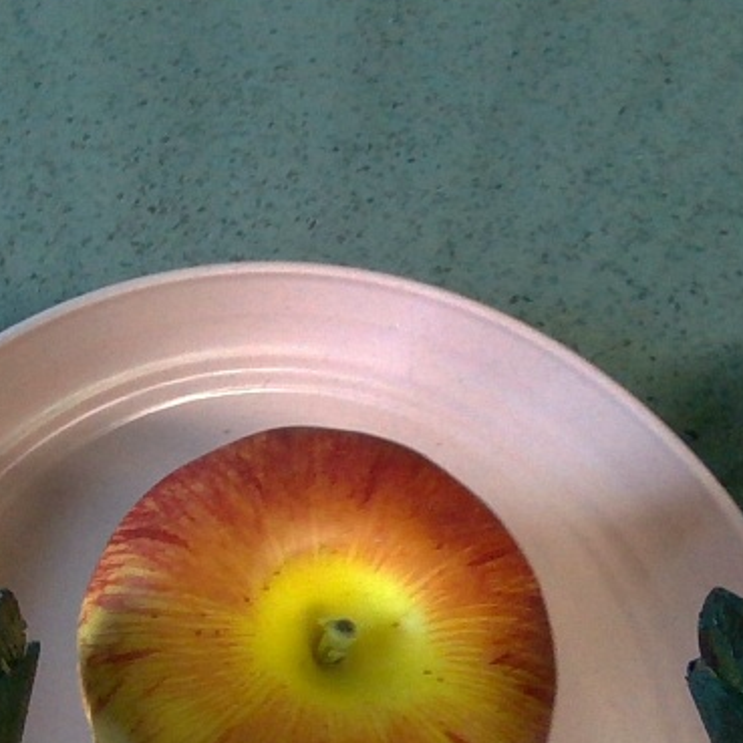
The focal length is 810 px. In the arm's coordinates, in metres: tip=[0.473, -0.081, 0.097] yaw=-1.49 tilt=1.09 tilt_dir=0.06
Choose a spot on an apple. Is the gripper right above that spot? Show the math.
Apple: pixel (319, 661)
Going straight down, the gripper lands at: (341, 610)
Gap right in the image ≈ -0.003 m
Gap up in the image ≈ -0.006 m
Image right, in the arm's axes = (cos(yaw), sin(yaw)) = (cos(-1.49), sin(-1.49)) = (0.081, -0.997)
Image up, in the arm's axes = (-sin(yaw), cos(yaw)) = (0.997, 0.081)
Move = gap right × image right + gap up × image up = -0.003 × (0.081, -0.997) + (-0.006) × (0.997, 0.081) = (-0.006, 0.003) m
Target = tip + move = (0.473, -0.081) + (-0.006, 0.003) = (0.467, -0.078) m
Distance to move = √((-0.006)² + 0.003²) = 0.007 m
Lined up (within 0.02 m)? 0.007 < 0.02, so yes
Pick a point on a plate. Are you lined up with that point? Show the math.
Plate: pixel (135, 371)
Going straight down, the gripper lands at: (341, 610)
Gap right in the image ≈ -0.037 m
Gap up in the image ≈ 0.070 m
Image right, in the arm's axes = (cos(yaw), sin(yaw)) = (cos(-1.49), sin(-1.49)) = (0.081, -0.997)
Image up, in the arm's axes = (-sin(yaw), cos(yaw)) = (0.997, 0.081)
Move = gap right × image right + gap up × image up = -0.037 × (0.081, -0.997) + 0.070 × (0.997, 0.081) = (0.067, 0.043) m
Target = tip + move = (0.473, -0.081) + (0.067, 0.043) = (0.540, -0.038) m
Distance to move = √(0.067² + 0.043²) = 0.080 m
Lined up (within 0.02 m)? 0.080 ≥ 0.02, so no
